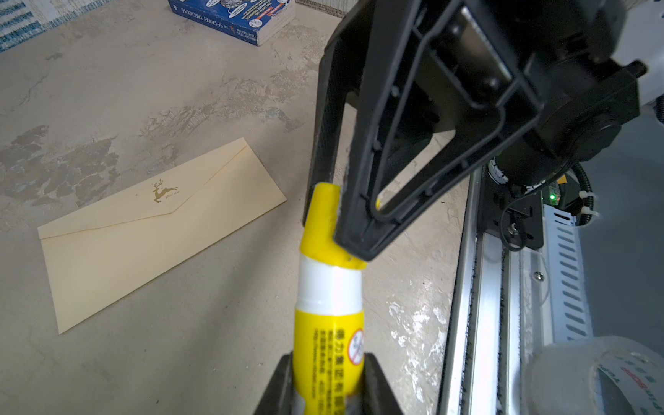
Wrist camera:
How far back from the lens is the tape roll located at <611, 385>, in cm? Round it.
about 24 centimeters
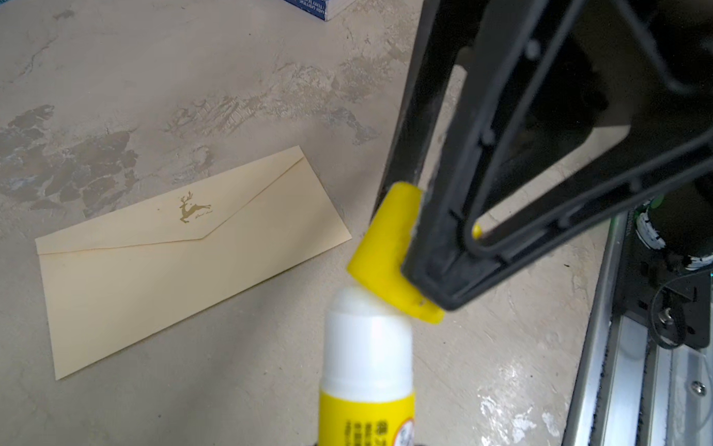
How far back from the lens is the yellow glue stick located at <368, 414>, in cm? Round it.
about 8 centimeters
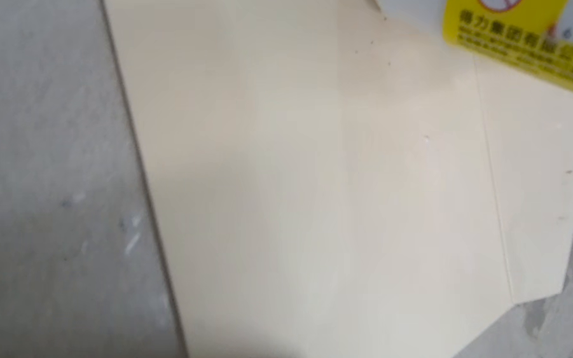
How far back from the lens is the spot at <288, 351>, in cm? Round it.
about 11 centimeters
